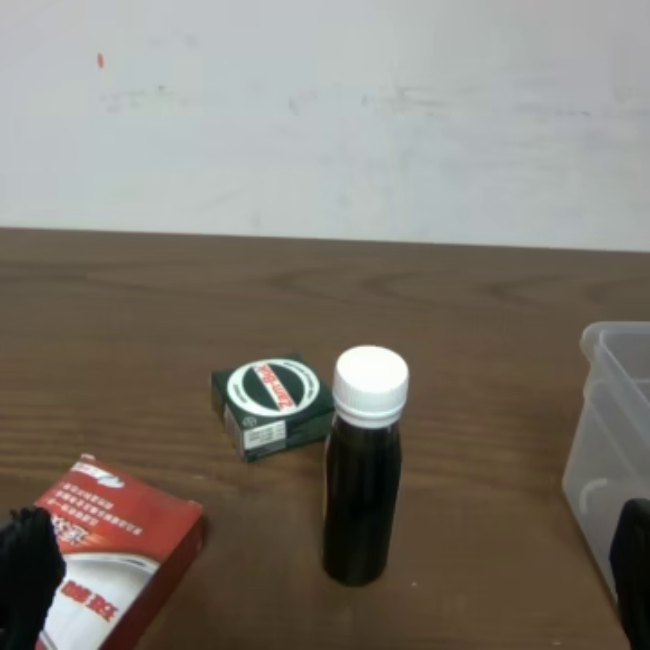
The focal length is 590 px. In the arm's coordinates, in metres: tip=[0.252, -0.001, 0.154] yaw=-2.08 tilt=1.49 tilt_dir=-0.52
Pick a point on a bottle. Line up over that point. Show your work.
Bottle: pixel (372, 376)
Spot straight below the gripper: below the image
Error right in the image ≈ 0.024 m
Error up in the image ≈ 0.122 m
Image right, in the arm's axes = (cos(yaw), sin(yaw)) = (cos(-2.08), sin(-2.08)) = (-0.487, -0.873)
Image up, in the arm's axes = (-sin(yaw), cos(yaw)) = (0.873, -0.487)
Move = error right * image right + error up * image up = 0.024 * (-0.487, -0.873) + 0.122 * (0.873, -0.487) = (0.095, -0.080) m
Goal = tip + move = (0.252, -0.001) + (0.095, -0.080) = (0.347, -0.081) m
Distance to move = sqrt(0.095^2 + (-0.080)^2) = 0.124 m
Already lined up (within 0.02 m)? 0.124 >= 0.02, so no
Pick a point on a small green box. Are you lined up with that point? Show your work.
Small green box: pixel (271, 396)
Spot straight below the gripper: below the image
Error right in the image ≈ -0.021 m
Error up in the image ≈ 0.215 m
Image right, in the arm's axes = (cos(yaw), sin(yaw)) = (cos(-2.08), sin(-2.08)) = (-0.487, -0.873)
Image up, in the arm's axes = (-sin(yaw), cos(yaw)) = (0.873, -0.487)
Move = error right * image right + error up * image up = -0.021 * (-0.487, -0.873) + 0.215 * (0.873, -0.487) = (0.198, -0.086) m
Goal = tip + move = (0.252, -0.001) + (0.198, -0.086) = (0.450, -0.087) m
Distance to move = sqrt(0.198^2 + (-0.086)^2) = 0.216 m
Lined up (within 0.02 m)? 0.216 >= 0.02, so no
